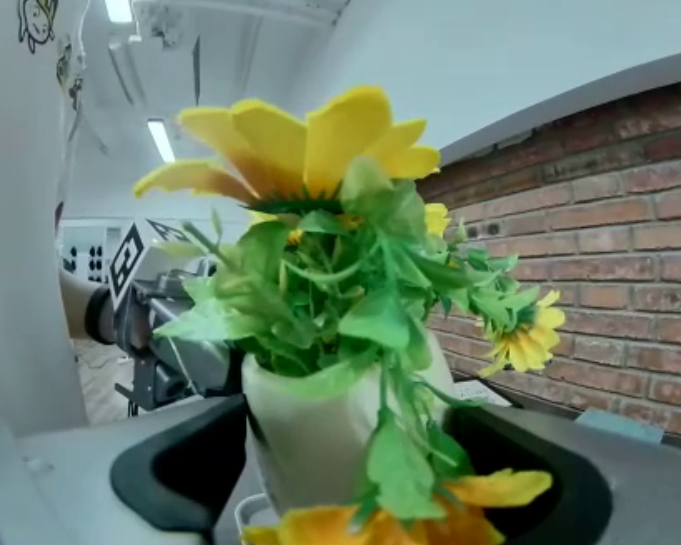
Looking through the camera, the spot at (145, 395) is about 16.8 cm away.
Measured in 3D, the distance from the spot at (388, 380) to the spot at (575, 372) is 64.8 cm.
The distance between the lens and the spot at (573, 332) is 42.8 cm.
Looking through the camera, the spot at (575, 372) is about 41.3 cm away.
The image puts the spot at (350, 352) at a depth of 6.7 cm.
